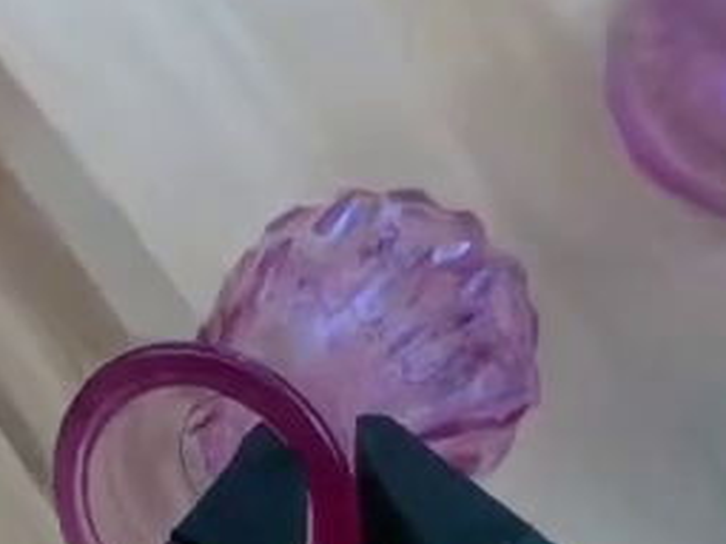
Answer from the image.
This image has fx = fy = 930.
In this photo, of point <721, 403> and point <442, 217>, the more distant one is point <721, 403>.
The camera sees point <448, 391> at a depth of 0.134 m.
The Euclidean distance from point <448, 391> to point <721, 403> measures 0.109 m.
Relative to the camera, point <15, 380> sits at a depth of 0.430 m.
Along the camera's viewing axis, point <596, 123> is 0.227 m out.
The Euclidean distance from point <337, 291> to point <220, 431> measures 0.030 m.
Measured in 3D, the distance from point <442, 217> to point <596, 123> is 0.086 m.
